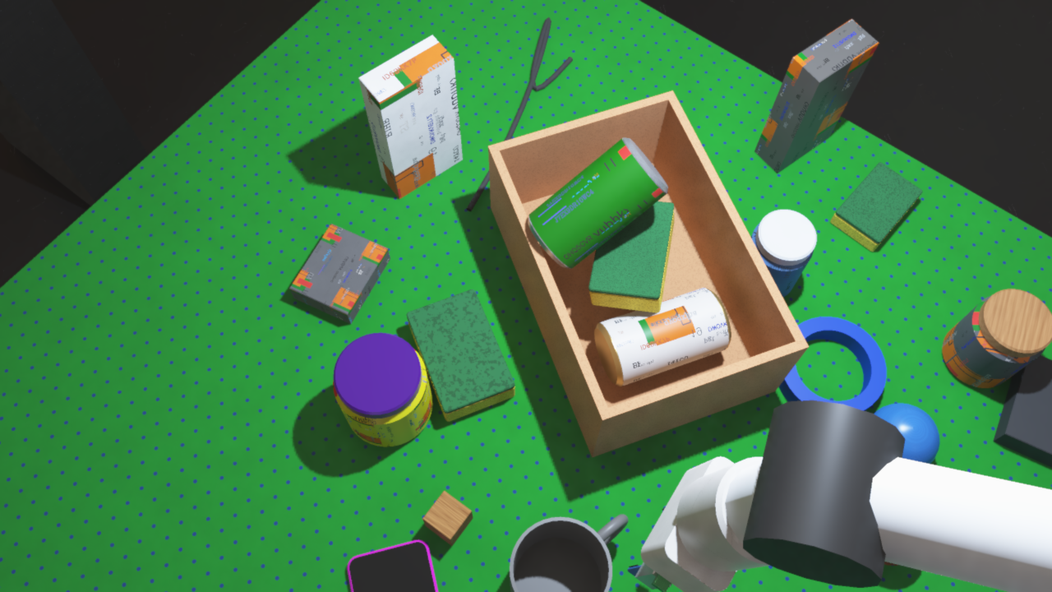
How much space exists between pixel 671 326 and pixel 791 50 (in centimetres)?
156.7

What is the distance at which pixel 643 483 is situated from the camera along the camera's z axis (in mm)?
913

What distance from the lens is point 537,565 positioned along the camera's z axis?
2.872 feet

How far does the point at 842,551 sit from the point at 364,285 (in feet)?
2.004

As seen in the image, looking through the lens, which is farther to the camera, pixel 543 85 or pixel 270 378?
pixel 543 85

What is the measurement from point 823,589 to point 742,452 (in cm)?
14.4

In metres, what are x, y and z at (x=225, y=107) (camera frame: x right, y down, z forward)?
(-0.349, -0.219, 1.095)

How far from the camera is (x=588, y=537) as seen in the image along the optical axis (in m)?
0.835

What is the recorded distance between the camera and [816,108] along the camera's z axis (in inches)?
38.22

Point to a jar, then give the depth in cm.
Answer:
(785, 246), 91.7 cm

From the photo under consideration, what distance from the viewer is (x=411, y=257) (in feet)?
3.328

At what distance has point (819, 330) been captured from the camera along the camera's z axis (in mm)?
958

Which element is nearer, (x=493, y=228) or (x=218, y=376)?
(x=218, y=376)

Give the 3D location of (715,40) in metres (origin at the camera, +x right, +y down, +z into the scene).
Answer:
(0.456, -0.615, 2.271)

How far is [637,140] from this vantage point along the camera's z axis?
3.309ft

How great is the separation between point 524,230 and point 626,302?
0.395 feet

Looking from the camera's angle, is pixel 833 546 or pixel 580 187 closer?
pixel 833 546

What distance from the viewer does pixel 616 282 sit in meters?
0.899
